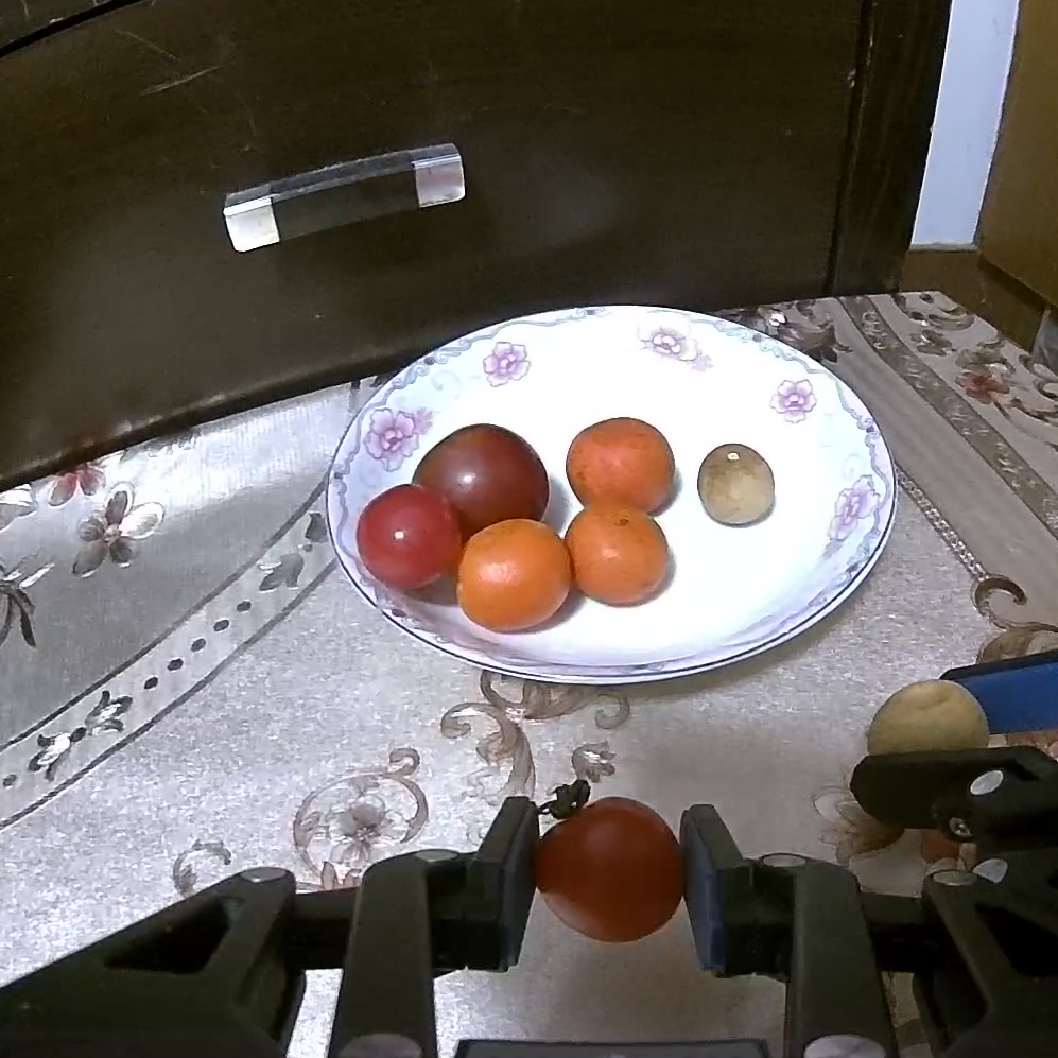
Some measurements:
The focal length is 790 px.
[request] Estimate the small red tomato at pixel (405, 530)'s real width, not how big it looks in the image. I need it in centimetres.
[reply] 2.8 centimetres
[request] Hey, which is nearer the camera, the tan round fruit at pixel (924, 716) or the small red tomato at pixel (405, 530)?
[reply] The tan round fruit
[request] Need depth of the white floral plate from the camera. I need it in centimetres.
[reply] 29.7 centimetres
